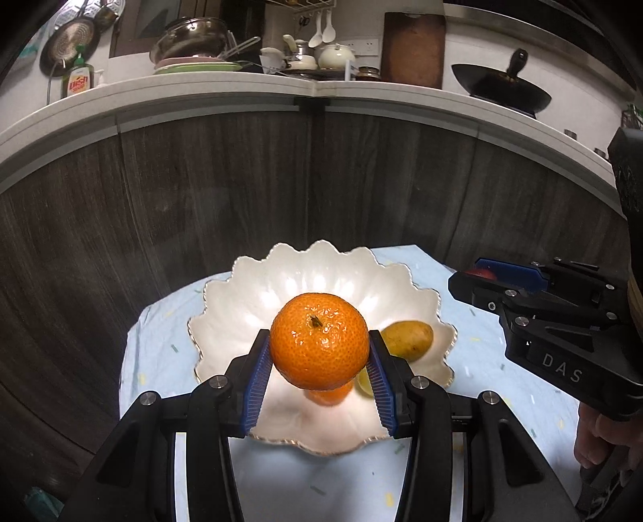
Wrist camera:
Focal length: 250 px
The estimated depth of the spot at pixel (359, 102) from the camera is 17 inches.
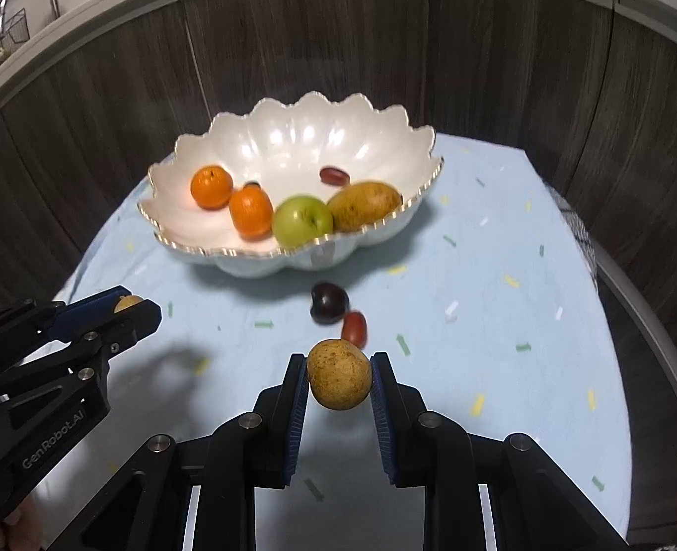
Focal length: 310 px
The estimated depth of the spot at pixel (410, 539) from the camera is 5 inches.
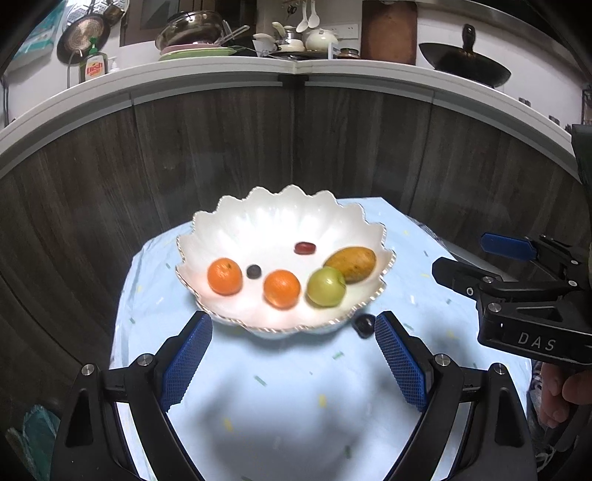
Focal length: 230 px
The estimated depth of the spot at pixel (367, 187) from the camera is 22 inches.
